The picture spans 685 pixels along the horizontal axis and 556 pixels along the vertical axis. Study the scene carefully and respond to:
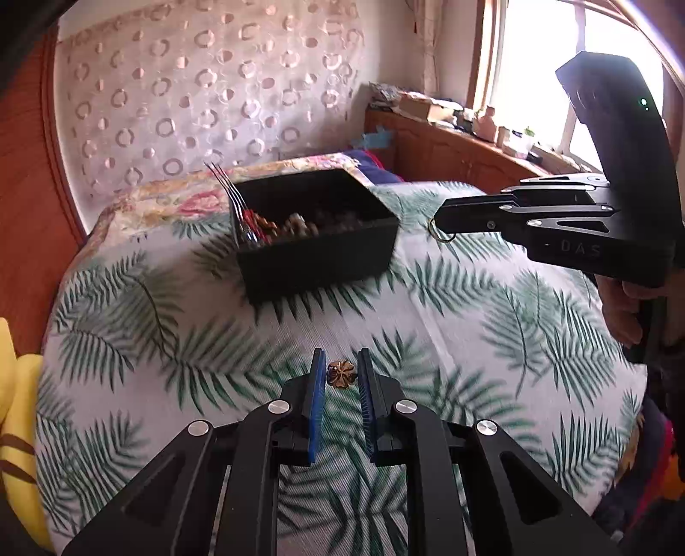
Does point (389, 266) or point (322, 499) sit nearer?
point (322, 499)

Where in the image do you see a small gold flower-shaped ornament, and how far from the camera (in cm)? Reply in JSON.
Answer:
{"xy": [341, 375], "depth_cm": 12.0}

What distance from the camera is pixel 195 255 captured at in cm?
24.4

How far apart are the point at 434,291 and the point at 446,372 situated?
8.1cm

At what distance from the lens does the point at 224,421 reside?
0.450 ft

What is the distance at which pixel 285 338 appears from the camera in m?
0.18

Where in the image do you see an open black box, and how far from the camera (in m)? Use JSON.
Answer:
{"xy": [317, 252], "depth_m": 0.190}

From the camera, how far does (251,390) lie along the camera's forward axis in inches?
6.08

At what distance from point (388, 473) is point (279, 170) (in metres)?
1.31

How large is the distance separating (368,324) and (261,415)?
13.8cm

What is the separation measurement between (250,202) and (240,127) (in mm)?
1839

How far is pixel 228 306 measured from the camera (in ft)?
0.66

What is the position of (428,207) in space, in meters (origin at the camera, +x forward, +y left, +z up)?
(0.347, -0.122, 0.118)

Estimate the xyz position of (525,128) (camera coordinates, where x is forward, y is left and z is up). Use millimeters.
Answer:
(1128, -1175, 1039)

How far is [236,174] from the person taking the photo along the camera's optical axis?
113.6 cm

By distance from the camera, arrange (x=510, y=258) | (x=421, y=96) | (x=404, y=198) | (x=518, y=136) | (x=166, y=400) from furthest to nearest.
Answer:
(x=421, y=96) → (x=518, y=136) → (x=404, y=198) → (x=510, y=258) → (x=166, y=400)

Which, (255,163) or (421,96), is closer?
(421,96)

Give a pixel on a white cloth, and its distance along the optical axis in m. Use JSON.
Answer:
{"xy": [428, 325], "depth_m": 0.201}

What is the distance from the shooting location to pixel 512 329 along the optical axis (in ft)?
0.66

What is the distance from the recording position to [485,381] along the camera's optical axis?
166mm

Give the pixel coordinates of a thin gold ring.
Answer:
(440, 229)
